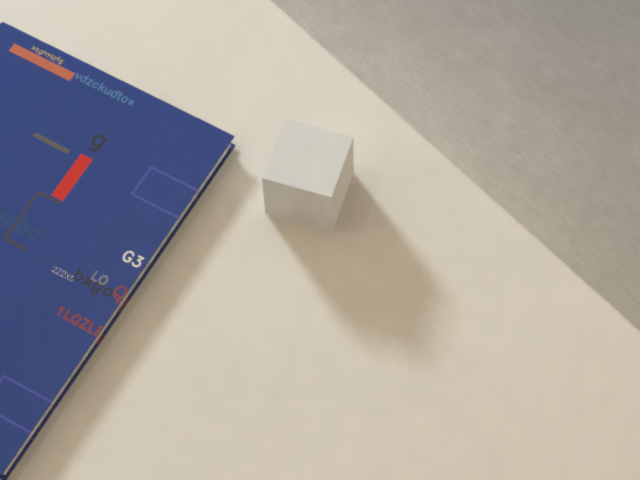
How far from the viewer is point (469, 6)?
1985 mm

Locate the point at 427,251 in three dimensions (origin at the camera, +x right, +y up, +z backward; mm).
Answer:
(49, -5, -888)

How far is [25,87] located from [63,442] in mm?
179

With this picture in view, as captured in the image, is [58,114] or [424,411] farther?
[58,114]

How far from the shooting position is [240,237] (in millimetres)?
893

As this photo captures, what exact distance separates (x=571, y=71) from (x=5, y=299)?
3.817 feet

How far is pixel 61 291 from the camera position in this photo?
871mm

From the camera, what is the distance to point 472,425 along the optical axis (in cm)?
84.8

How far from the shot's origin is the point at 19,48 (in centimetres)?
93.1

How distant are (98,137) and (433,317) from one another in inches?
7.03

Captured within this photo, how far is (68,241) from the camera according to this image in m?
0.882

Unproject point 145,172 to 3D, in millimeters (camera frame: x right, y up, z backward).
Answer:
(-81, 31, -898)

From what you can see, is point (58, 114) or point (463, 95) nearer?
point (58, 114)

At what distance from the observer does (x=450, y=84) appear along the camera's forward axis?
194.3 cm

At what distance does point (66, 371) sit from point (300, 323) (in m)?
0.106

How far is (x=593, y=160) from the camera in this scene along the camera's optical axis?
74.76 inches

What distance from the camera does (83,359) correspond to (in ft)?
2.831

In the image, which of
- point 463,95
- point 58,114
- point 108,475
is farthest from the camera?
point 463,95

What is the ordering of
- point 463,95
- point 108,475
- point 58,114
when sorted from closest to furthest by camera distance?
point 108,475, point 58,114, point 463,95

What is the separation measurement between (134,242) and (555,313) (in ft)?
0.632

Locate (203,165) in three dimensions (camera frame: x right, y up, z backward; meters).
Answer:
(-0.054, 0.034, -0.899)

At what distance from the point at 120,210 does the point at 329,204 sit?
9.7 cm
